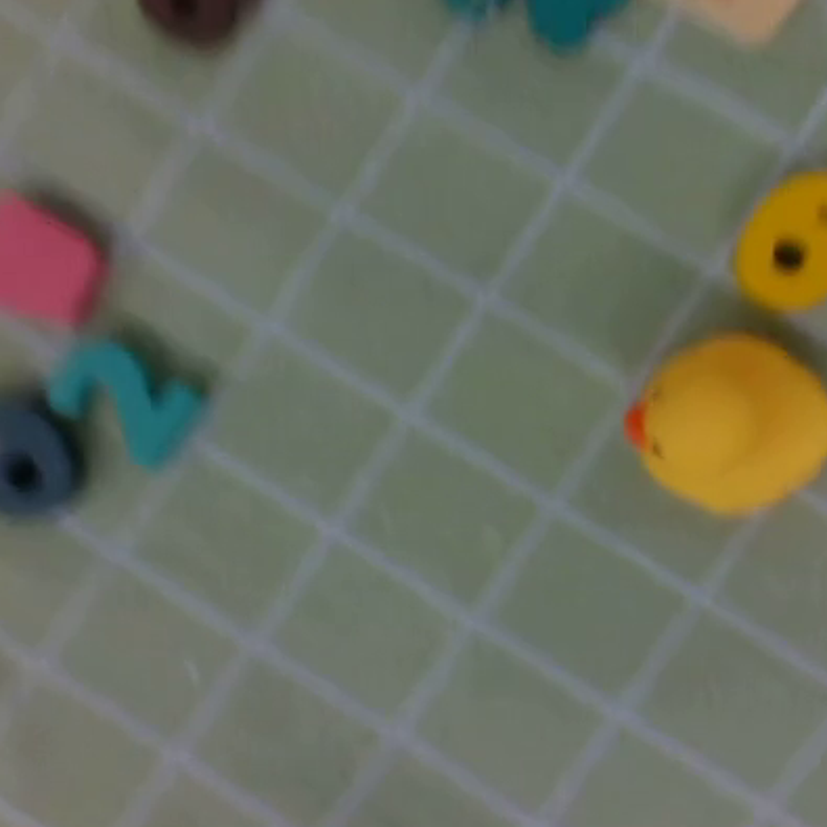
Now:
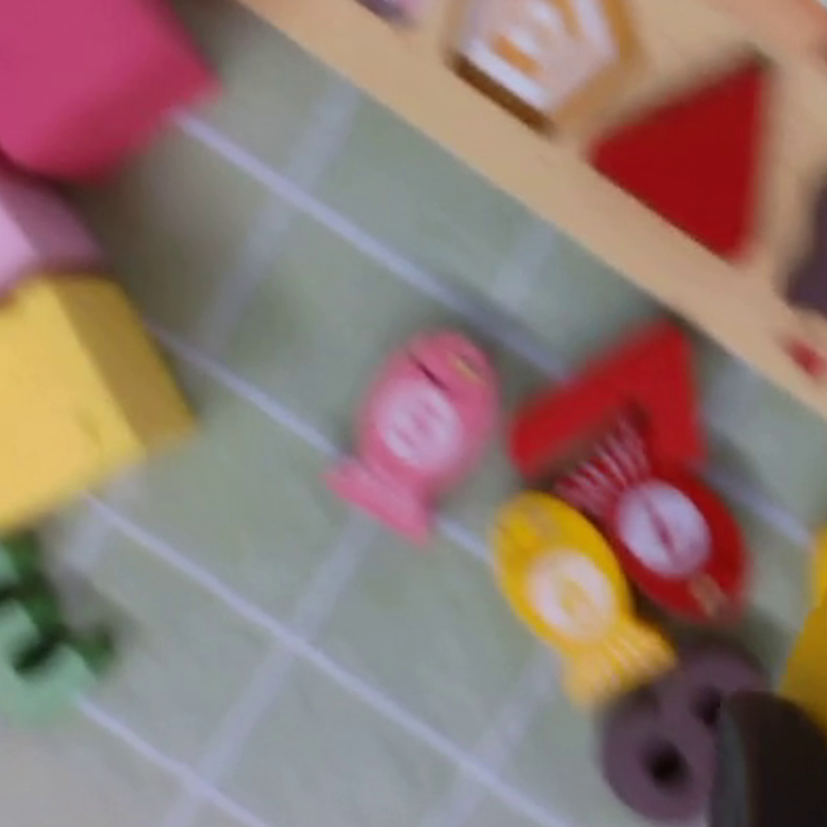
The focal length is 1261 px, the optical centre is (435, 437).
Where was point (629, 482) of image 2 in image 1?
out of view
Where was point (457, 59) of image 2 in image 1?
out of view
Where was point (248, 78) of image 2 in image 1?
out of view
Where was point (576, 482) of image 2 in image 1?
out of view
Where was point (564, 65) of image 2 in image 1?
out of view
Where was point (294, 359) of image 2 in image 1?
out of view
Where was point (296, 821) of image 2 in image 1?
out of view
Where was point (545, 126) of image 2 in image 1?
out of view
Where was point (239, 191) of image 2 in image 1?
out of view
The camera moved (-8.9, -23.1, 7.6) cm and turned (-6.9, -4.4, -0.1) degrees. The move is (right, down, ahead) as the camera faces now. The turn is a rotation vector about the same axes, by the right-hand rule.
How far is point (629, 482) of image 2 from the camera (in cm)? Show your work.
Same point in image 1: out of view, so can't triangulate
Depth by eye ≈ 26.1 cm
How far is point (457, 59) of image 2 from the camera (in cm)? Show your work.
Same point in image 1: out of view, so can't triangulate
Depth by eye ≈ 25.8 cm
